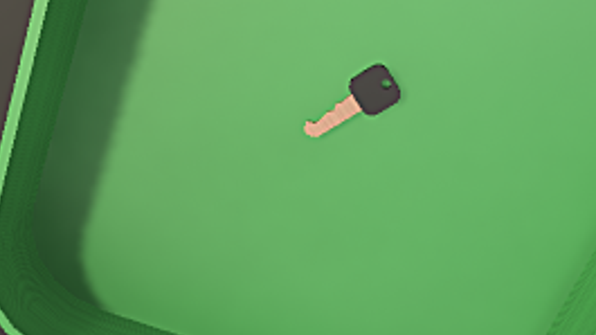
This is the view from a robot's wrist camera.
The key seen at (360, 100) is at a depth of 325 millimeters.
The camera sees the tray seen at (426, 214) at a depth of 343 millimeters.
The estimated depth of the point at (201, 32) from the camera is 327 millimeters.
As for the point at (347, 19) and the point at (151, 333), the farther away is the point at (151, 333).
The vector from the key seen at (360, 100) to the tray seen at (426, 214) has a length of 63 millimeters.
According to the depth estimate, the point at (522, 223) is 340 millimeters from the camera.
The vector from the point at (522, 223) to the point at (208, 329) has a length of 163 millimeters.
